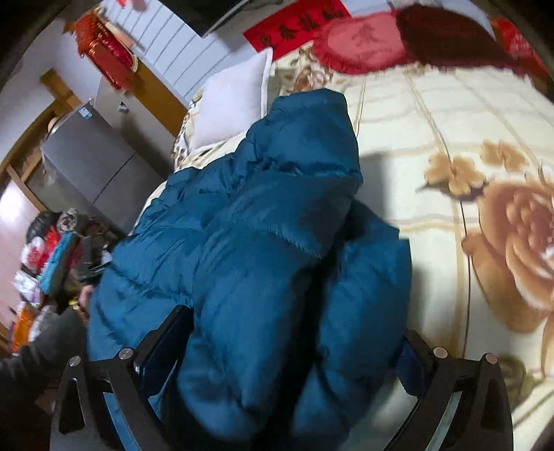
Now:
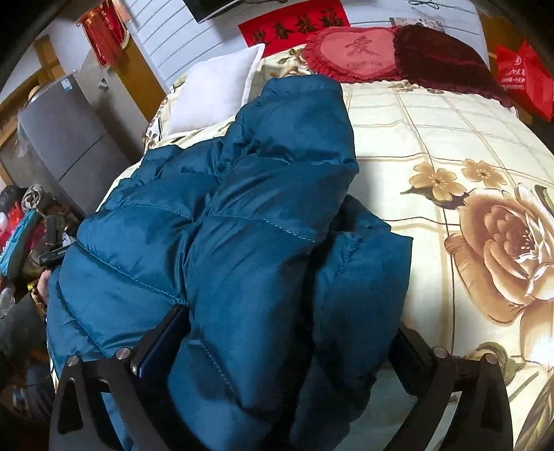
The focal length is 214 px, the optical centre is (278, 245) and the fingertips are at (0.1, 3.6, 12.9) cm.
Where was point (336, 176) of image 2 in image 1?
[340, 187]
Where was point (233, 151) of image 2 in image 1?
[247, 168]
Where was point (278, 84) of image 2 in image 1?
[284, 102]
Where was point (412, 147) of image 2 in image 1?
[426, 136]
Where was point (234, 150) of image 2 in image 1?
[247, 167]
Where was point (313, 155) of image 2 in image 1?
[320, 168]
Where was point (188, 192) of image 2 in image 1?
[205, 210]
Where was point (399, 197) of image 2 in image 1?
[414, 193]
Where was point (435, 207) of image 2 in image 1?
[451, 202]
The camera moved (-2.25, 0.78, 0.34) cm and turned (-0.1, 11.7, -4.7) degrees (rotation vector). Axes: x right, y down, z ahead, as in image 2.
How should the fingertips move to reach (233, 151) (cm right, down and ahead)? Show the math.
Match in image 1: (247, 168)
Lens distortion: too large to triangulate
Estimated depth ≈ 17.3 cm
Right of the camera ≈ -3.9 cm
Down from the camera ≈ -8.3 cm
From the fingertips = (right, down, depth) − fingertips = (-3.9, -8.3, 17.3) − (0.1, 3.6, 12.9) = (-4.0, -11.9, 4.4) cm
If I closed now, would that point be between the fingertips? no
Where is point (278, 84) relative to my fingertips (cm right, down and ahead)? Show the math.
Match in image 1: (284, 102)
Lens distortion: too large to triangulate
Estimated depth ≈ 15.2 cm
Right of the camera ≈ 0.0 cm
Down from the camera ≈ -14.3 cm
From the fingertips = (right, down, depth) − fingertips = (0.0, -14.3, 15.2) − (0.1, 3.6, 12.9) = (-0.1, -17.9, 2.3) cm
If I closed now, would that point be between the fingertips? no
